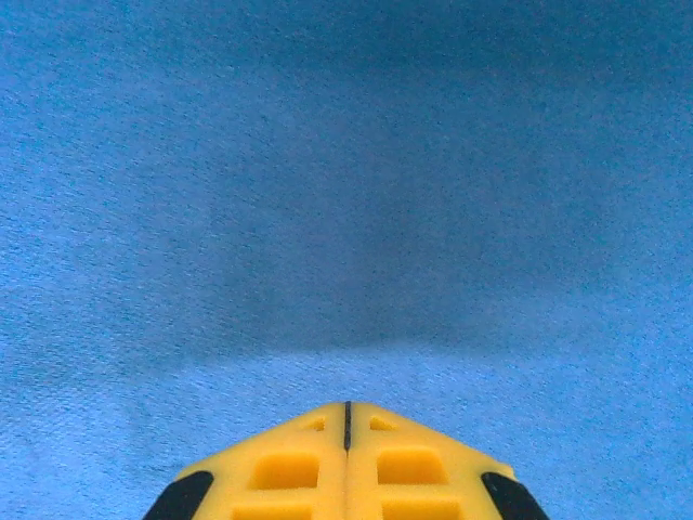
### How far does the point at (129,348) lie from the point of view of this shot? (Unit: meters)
0.107 m

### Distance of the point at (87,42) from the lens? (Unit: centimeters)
9.1 cm

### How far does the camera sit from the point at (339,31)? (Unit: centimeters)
9.6 cm

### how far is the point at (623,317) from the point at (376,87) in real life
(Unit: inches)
3.7 in

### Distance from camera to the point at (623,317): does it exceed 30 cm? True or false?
false

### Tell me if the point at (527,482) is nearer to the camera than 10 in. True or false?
true

